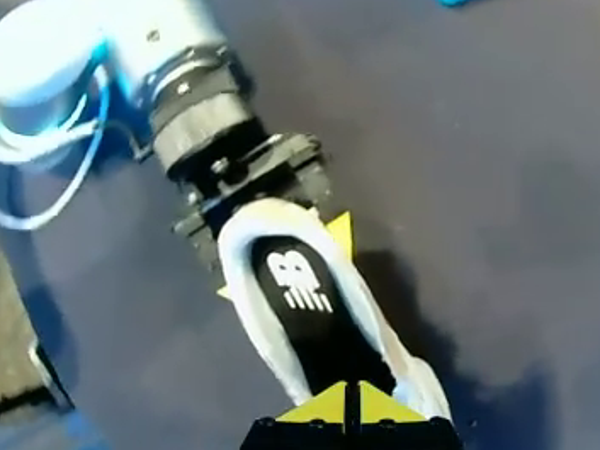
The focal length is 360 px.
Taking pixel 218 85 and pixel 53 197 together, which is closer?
pixel 218 85

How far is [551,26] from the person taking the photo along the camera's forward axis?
0.295 metres

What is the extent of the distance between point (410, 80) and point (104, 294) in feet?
1.275

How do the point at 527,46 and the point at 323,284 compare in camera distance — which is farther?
the point at 527,46

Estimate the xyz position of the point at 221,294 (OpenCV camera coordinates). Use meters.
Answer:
(-0.075, 0.064, 0.328)

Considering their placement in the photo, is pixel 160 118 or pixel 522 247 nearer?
pixel 160 118

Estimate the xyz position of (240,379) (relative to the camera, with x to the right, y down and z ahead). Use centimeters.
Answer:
(-6.1, 14.6, 31.8)

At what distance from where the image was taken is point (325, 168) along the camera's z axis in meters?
0.322

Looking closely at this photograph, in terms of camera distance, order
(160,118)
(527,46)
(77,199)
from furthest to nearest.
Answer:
(77,199)
(527,46)
(160,118)

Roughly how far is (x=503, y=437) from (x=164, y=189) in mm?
429

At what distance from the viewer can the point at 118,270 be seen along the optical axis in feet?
1.147

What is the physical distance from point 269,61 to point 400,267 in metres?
0.242

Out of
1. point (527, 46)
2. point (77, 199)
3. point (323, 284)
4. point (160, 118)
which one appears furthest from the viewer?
point (77, 199)

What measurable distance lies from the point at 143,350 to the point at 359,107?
0.327 metres

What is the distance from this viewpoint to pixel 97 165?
1.202 ft

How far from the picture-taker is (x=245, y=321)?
23.6 cm

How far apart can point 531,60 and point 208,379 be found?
1.556 ft

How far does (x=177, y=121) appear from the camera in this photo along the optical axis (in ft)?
0.738

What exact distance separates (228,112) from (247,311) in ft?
0.437

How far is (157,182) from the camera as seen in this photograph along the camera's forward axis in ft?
1.147

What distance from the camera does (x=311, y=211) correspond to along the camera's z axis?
0.275m

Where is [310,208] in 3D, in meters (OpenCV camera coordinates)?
(0.008, -0.013, 0.277)

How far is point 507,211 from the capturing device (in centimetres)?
29.0
